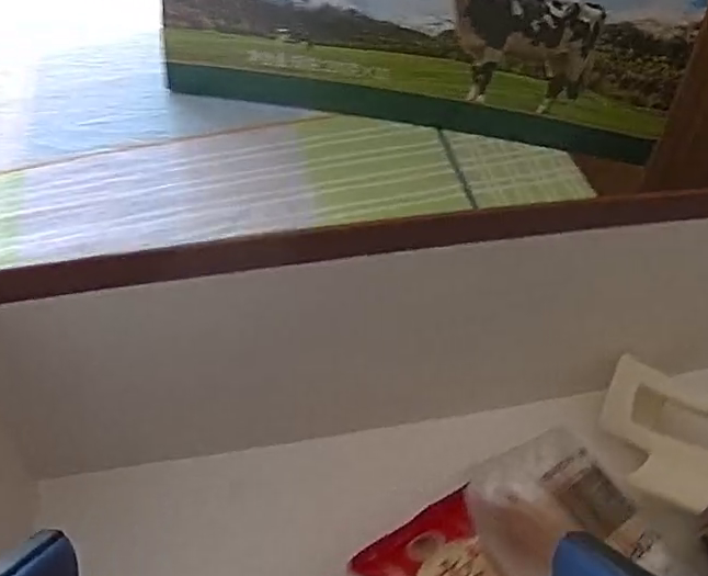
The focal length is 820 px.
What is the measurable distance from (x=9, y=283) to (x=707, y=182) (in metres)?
0.796

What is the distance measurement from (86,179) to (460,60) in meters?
0.200

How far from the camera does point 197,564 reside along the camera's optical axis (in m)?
0.277

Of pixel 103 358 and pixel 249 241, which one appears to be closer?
pixel 249 241

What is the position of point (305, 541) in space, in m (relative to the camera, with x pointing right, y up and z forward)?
(-0.017, -0.091, 0.286)

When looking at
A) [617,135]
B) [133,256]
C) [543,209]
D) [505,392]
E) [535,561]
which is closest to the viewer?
[133,256]

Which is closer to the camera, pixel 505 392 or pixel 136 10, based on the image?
pixel 505 392

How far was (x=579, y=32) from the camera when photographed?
0.381 m

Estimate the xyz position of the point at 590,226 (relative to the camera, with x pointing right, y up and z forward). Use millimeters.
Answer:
(73, 19, 245)

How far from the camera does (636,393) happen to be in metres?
0.303

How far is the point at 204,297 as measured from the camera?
0.229 m

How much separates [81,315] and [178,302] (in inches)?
1.10

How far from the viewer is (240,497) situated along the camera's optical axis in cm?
29.5

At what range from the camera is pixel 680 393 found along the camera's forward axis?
286 millimetres

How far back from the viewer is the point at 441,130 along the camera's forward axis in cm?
44.1

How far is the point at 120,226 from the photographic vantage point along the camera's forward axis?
1.251ft

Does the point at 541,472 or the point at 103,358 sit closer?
the point at 103,358

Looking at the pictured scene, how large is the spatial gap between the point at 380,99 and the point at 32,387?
258mm

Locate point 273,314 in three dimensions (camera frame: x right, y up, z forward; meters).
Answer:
(-0.024, -0.008, 0.242)

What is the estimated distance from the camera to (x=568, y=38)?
0.385 m

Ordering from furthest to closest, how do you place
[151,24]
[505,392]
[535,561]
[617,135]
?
[151,24], [617,135], [505,392], [535,561]

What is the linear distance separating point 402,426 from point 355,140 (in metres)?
0.175

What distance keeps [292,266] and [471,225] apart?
0.174 feet
